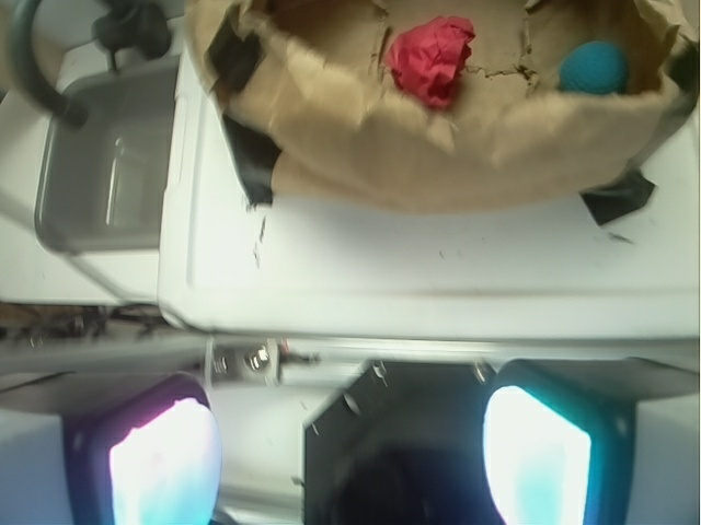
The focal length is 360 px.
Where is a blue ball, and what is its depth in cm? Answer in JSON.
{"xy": [595, 70], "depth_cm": 19.7}
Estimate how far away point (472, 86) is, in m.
0.251
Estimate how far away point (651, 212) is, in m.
0.213
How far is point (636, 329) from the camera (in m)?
0.204
